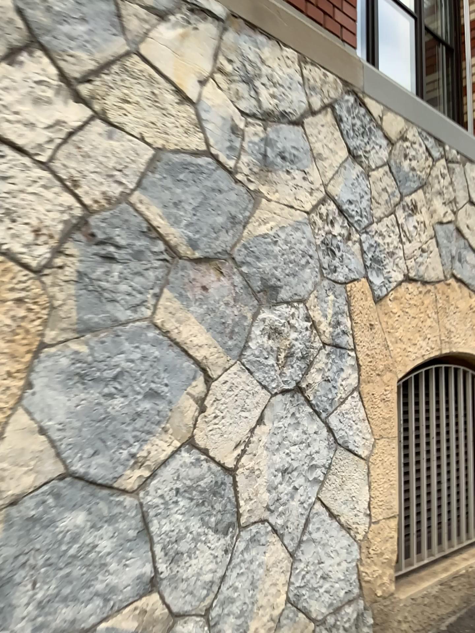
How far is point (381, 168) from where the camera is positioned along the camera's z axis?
2564 mm

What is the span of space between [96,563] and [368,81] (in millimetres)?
2369

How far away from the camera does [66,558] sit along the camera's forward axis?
138cm

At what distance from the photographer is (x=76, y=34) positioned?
1.49 meters

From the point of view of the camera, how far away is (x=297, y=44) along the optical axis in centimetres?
215

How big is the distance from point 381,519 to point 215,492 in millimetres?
1045

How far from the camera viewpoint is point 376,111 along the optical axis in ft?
8.39

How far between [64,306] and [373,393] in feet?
4.98

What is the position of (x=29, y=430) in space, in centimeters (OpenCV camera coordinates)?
(-52, 30, 133)

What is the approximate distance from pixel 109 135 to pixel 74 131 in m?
0.11

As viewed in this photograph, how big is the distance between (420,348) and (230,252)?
1334 millimetres

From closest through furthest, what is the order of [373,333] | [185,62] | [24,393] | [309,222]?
[24,393], [185,62], [309,222], [373,333]

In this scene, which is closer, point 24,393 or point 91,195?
point 24,393

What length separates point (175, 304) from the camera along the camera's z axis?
169 centimetres

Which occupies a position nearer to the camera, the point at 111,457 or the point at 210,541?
the point at 111,457

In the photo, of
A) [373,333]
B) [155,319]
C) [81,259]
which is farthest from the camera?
[373,333]

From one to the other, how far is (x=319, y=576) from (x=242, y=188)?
1.52m

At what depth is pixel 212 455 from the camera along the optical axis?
1.74 meters

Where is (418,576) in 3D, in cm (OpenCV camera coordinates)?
(89, 130, 258)

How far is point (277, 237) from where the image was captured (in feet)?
6.63

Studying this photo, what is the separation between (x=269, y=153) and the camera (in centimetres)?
204

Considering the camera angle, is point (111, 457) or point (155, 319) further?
point (155, 319)

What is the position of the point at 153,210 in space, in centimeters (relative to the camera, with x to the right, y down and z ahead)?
(-26, -31, 164)
